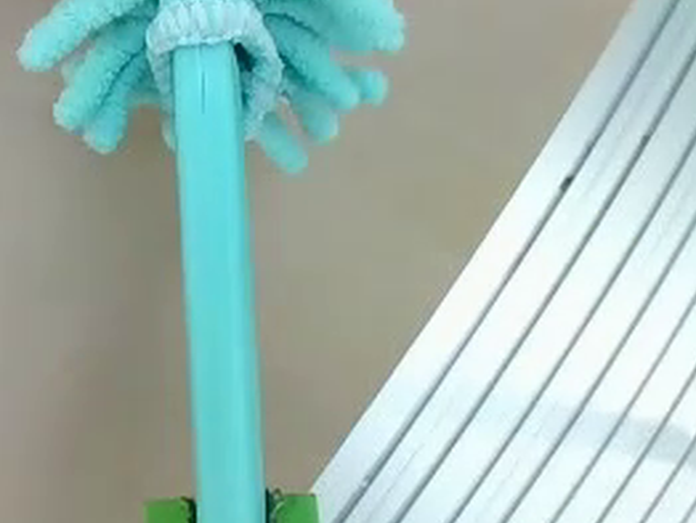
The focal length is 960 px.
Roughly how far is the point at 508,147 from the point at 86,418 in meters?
0.214

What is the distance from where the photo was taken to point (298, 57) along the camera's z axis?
15.4 centimetres

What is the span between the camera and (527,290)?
0.584m

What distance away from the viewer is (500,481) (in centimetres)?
58.6

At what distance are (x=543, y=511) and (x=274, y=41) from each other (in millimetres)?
502

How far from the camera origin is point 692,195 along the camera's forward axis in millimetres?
611

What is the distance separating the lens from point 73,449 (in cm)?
37.9

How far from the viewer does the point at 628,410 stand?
1.991 ft

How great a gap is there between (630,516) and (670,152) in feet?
0.776

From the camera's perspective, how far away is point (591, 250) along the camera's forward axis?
0.594 meters

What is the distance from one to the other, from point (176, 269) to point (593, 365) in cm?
31.6

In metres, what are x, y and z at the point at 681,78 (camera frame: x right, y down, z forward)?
(0.222, -0.119, 0.605)

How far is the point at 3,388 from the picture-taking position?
37.0 cm

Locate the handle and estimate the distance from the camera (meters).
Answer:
(219, 293), 0.133 meters

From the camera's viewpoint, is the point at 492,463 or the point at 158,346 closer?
the point at 158,346

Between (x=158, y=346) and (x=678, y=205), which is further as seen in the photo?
(x=678, y=205)

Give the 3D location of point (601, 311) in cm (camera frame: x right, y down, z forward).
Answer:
(16.1, 3.1, 59.8)
